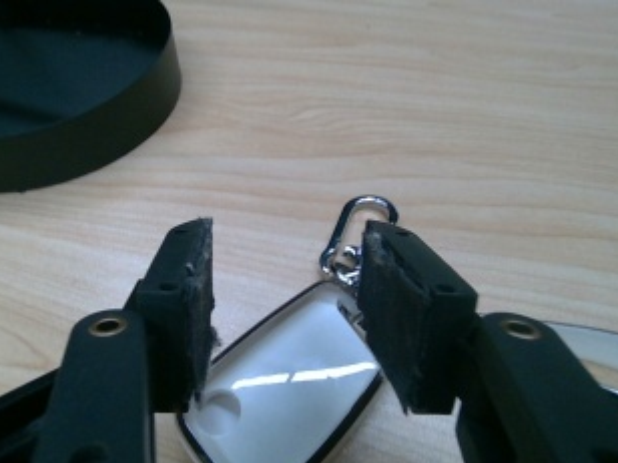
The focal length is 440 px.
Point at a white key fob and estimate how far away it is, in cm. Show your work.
Position in the image: (289, 391)
Opposite edges: (235, 342), (334, 441)
Size in pixels = √((334 - 235)² + (441 - 342)²) = 140 px
Physical size ≈ 3.9 cm
Depth = focal length × physical size / size in pixels = 440 × 3.9 / 140 = 12.3 cm
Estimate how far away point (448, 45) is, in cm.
25.5
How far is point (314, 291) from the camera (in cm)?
14.4
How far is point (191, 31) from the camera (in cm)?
28.3
